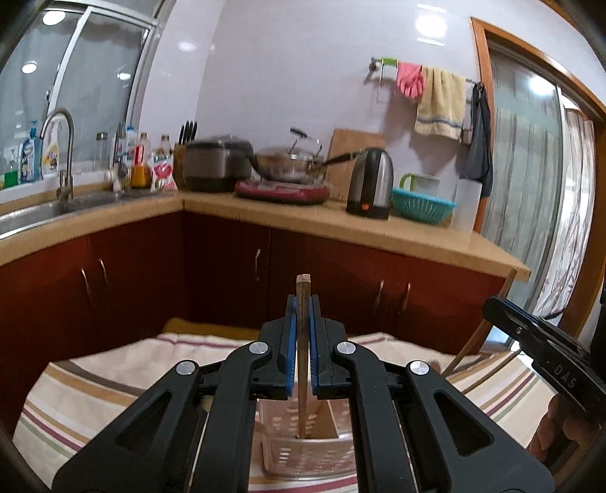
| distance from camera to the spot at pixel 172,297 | 29.8 in |
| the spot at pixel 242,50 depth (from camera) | 41.9 in |
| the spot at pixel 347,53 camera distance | 35.6 in |
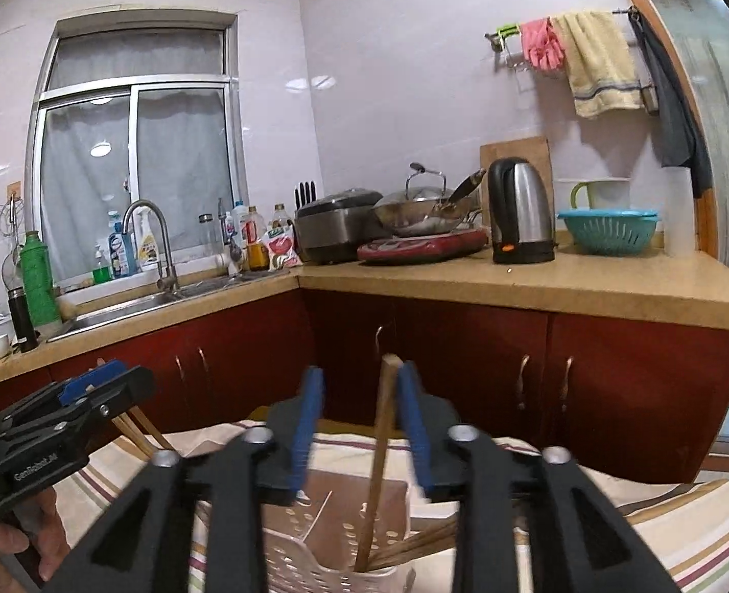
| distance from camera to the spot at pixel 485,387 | 21.4 in |
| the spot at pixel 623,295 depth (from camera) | 12.8 in |
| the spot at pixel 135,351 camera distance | 24.2 in |
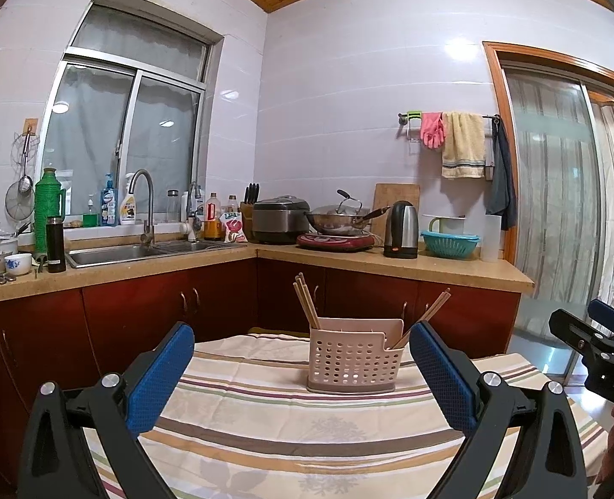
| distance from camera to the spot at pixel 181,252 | 37.2 in |
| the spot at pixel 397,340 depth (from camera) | 19.4 in |
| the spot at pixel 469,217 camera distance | 46.3 in |
